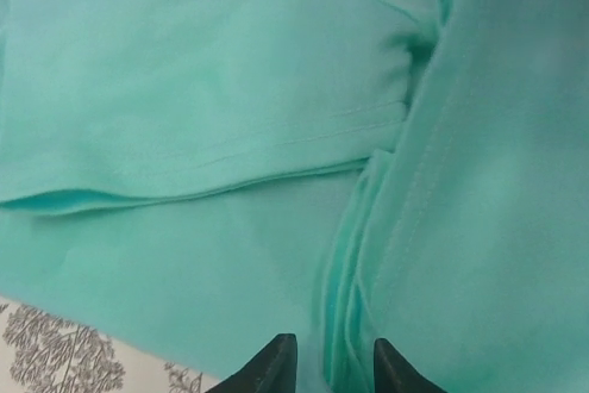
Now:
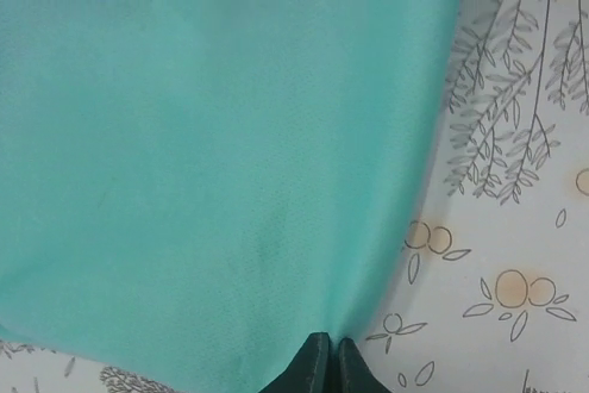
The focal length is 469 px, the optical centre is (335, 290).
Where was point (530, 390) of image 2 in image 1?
out of view
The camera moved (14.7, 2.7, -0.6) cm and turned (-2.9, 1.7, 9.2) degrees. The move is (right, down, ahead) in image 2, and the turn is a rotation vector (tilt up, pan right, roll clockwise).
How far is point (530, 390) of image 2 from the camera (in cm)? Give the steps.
Match in image 1: out of view, so can't triangulate
Depth ≈ 15.8 cm
